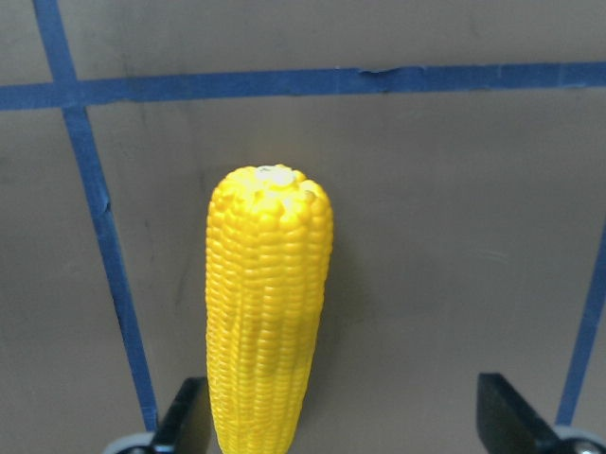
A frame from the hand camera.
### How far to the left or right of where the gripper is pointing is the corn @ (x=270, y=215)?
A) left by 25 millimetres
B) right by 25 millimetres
A

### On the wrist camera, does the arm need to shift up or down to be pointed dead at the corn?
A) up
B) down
A

